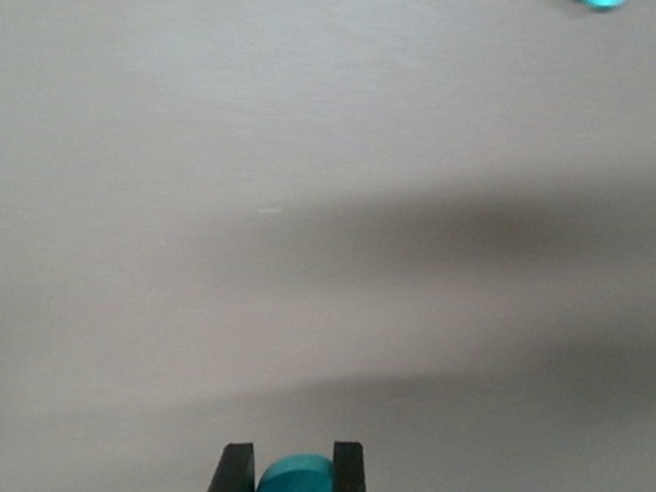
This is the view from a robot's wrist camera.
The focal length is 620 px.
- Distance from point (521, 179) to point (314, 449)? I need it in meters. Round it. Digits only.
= 0.13
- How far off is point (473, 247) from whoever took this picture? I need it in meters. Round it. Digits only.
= 0.22
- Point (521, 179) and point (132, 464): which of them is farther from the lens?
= point (132, 464)
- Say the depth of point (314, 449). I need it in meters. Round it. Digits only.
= 0.24
